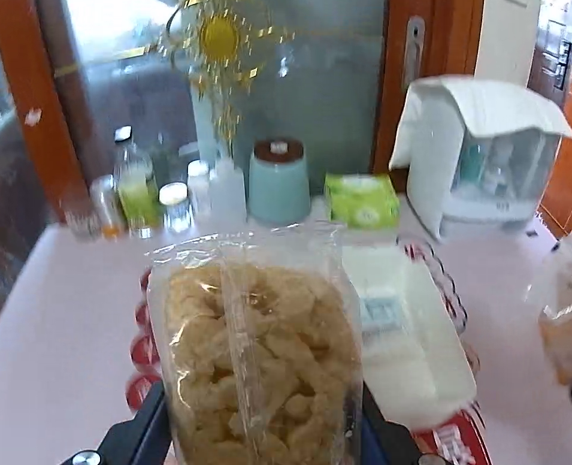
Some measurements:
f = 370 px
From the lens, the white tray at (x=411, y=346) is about forty-four centimetres away.
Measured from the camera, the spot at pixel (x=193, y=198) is sixty-five centimetres away.
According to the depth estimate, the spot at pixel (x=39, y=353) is forty-four centimetres from the camera.
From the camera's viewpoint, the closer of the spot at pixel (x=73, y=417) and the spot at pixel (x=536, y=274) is the spot at pixel (x=73, y=417).
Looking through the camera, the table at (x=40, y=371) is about forty-one centimetres away.
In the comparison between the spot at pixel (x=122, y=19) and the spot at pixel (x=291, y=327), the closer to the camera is the spot at pixel (x=291, y=327).
